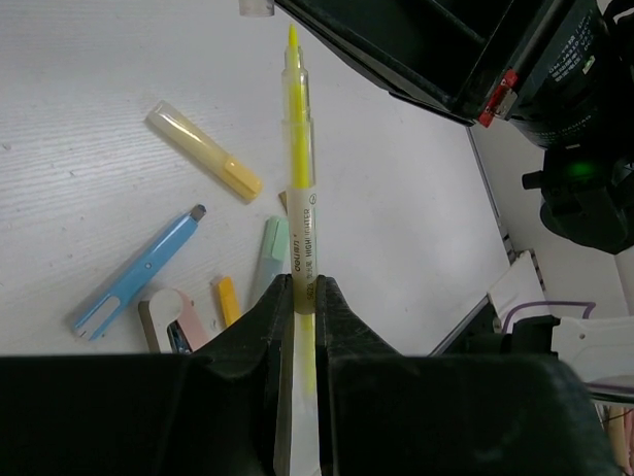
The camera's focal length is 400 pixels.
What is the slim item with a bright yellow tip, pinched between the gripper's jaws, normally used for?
It is used for marking or highlighting text.
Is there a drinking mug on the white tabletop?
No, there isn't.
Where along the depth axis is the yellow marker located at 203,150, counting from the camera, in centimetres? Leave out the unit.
37.0
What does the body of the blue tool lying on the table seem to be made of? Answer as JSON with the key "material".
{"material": "plastic"}
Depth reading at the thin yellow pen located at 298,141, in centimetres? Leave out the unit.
12.1
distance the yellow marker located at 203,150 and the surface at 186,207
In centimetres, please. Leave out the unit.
5.6
